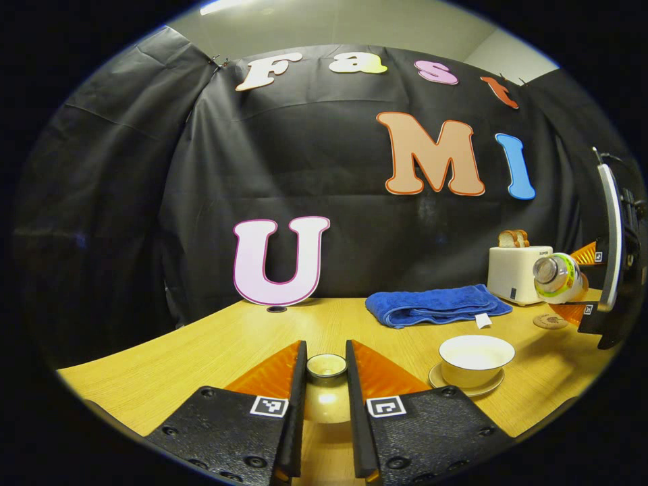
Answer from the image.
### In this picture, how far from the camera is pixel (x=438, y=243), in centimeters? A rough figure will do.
That's 65 cm.

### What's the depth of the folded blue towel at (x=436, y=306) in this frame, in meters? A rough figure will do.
About 0.45 m from the camera.

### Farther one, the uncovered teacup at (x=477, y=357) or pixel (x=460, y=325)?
Farther: pixel (x=460, y=325)

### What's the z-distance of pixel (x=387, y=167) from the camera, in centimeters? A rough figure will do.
About 63 cm.

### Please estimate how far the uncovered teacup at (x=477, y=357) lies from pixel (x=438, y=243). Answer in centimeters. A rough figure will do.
~56 cm

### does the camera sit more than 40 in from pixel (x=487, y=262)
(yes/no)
No.

